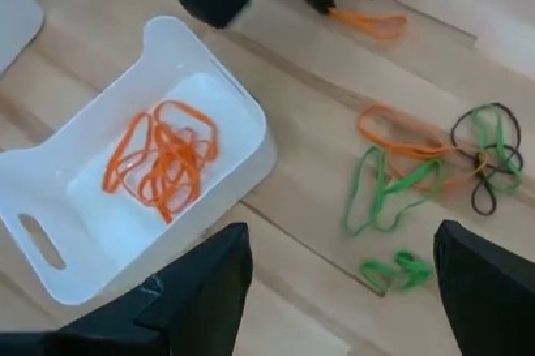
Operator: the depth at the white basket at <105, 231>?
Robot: Approximately 378 millimeters
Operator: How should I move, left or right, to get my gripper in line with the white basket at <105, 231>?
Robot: Left
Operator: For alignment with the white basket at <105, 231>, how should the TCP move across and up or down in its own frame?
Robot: Left by 194 millimeters, down by 125 millimeters
